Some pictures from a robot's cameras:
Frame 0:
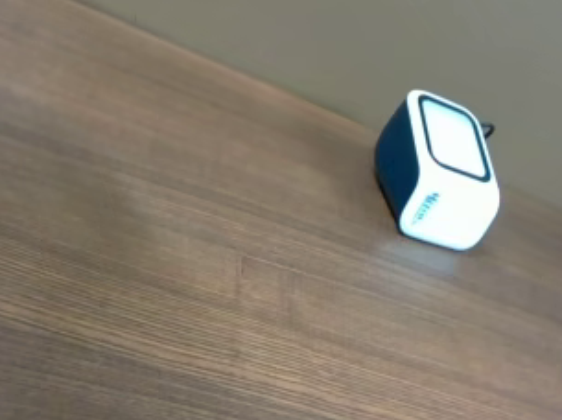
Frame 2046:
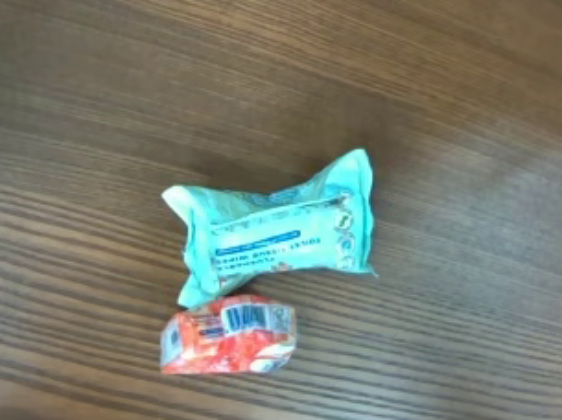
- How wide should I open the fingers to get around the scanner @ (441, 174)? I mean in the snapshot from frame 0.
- Just about 105 millimeters.
